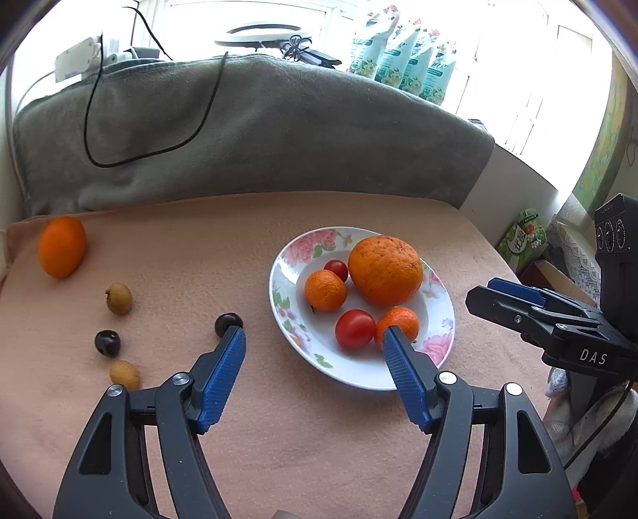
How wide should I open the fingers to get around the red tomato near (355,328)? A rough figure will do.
3 centimeters
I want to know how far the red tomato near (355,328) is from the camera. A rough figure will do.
18 centimeters
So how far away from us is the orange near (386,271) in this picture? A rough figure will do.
20 centimeters
